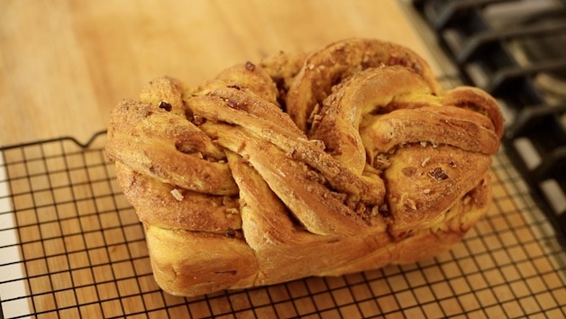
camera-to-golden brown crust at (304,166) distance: 23.1 inches
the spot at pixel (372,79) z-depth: 25.1 inches
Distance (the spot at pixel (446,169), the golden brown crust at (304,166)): 3.7 inches
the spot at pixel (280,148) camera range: 23.0 inches
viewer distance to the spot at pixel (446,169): 24.6 inches
